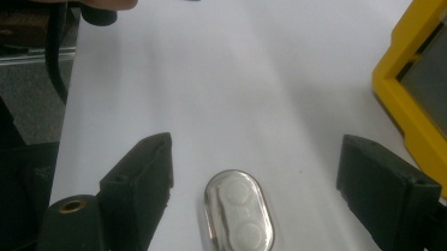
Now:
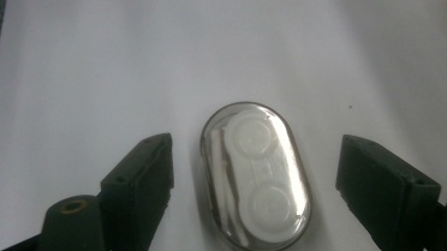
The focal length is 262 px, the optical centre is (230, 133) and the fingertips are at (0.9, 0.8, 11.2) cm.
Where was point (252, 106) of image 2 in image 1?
[237, 172]
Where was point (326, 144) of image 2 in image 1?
[285, 196]
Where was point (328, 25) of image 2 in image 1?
[286, 117]
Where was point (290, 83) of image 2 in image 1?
[261, 156]
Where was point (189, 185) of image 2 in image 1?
[195, 226]
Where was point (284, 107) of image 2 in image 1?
[257, 173]
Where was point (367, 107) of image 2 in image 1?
[311, 171]
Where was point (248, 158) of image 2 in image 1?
[234, 206]
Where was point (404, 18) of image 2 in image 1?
[334, 110]
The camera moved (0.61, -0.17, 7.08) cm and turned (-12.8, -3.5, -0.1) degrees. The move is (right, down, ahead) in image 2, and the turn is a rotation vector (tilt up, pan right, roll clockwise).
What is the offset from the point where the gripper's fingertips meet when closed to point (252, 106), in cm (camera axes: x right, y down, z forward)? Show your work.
Match in image 1: (237, 172)
Lens distortion: small
Corrected for the turn = (237, 172) rotated by (12.8, 3.5, 0.1) degrees = (253, 113)
Shift in y = 113 - 106 = 7 px, too small to triangulate
Estimated depth ≈ 11.8 cm
Right of the camera = (x - centre x) · depth / focal length = (252 - 230) · 11.8 / 262 = 1.0 cm
Down from the camera = (y - centre y) · depth / focal length = (106 - 133) · 11.8 / 262 = -1.2 cm
Offset = (right, down, depth) - fingertips = (1.0, -1.2, 11.8) - (0.9, 0.8, 11.2) = (0.1, -2.0, 0.6) cm
If I closed now, would that point be between the fingertips? maybe
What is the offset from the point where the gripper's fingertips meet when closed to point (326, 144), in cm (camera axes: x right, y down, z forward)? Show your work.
Match in image 1: (285, 196)
Lens distortion: small
Corrected for the turn = (285, 196) rotated by (12.8, 3.5, 0.1) degrees = (300, 137)
Shift in x = 300 - 326 = -26 px
Pixels from centre = 300 - 230 = 70 px
Depth = (focal length · move right - pixels from centre · move ahead) / shift = (262 · 0.61 - 70 · 7.08) / (-26) = (159.82 - 495.6) / (-26) = -335.78 / (-26) = 12.9 cm
Right of the camera = (x - centre x) · depth / focal length = (326 - 230) · 12.9 / 262 = 4.7 cm
Down from the camera = (y - centre y) · depth / focal length = (144 - 133) · 12.9 / 262 = 0.5 cm
Offset = (right, down, depth) - fingertips = (4.7, 0.5, 12.9) - (0.9, 0.8, 11.2) = (3.8, -0.3, 1.7) cm
If I closed now, would that point be between the fingertips? no
